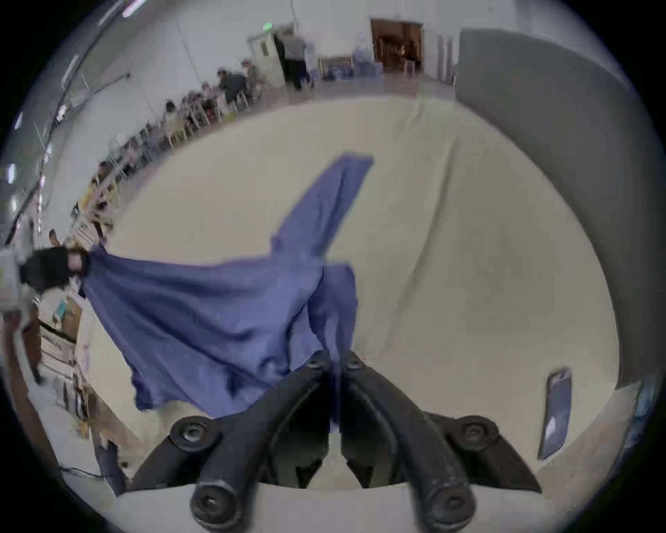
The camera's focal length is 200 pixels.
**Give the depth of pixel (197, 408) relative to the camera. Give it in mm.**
160 mm, roughly.

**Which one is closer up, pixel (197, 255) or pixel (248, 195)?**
Pixel (197, 255) is the nearer one.

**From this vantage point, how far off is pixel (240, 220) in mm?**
Roughly 413 mm from the viewpoint.

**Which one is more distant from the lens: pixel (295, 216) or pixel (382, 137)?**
Farther: pixel (382, 137)

